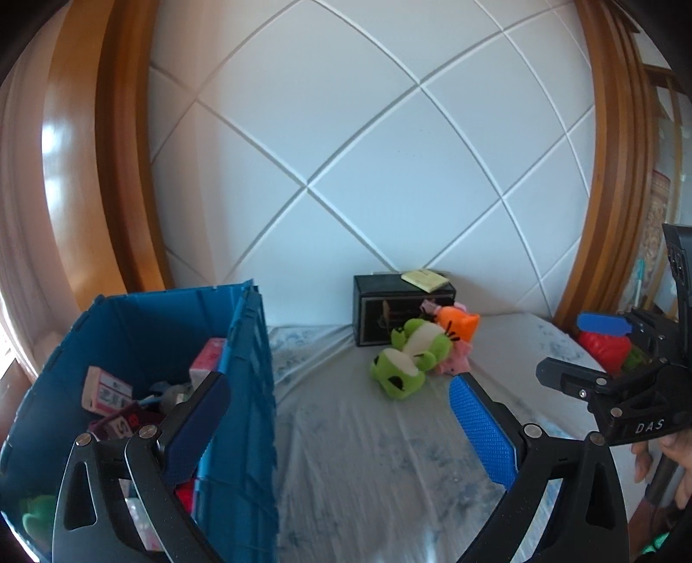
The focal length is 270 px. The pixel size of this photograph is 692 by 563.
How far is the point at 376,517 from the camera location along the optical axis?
0.364 metres

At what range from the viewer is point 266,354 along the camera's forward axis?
1.608 feet

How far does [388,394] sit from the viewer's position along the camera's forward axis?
1.962 ft

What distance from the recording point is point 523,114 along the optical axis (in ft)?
1.795

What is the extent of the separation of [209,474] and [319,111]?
735mm

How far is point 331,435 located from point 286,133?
28.92 inches

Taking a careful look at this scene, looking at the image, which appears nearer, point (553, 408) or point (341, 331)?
point (553, 408)

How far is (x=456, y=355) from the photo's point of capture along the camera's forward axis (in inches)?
25.42

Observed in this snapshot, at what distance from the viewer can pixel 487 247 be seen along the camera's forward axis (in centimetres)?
79.0

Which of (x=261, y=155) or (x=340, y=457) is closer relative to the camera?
(x=340, y=457)

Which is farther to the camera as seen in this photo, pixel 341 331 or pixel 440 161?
pixel 341 331

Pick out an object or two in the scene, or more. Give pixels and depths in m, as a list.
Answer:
- white padded headboard (368, 151): 0.623 m
- black box (389, 302): 0.707 m
- pink toy (454, 360): 0.650 m
- blue plastic crate (242, 390): 0.297 m
- orange toy (461, 322): 0.628 m
- green frog plush (407, 355): 0.617 m

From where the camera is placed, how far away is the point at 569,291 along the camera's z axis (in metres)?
0.813

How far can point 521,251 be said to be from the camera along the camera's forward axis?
0.803 metres

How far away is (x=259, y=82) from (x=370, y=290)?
64.2 cm

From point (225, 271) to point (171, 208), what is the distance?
26.1 centimetres

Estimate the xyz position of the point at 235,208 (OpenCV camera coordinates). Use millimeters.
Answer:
(-293, -243, 672)

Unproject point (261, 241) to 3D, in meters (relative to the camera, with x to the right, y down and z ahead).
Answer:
(-0.227, -0.157, 0.730)
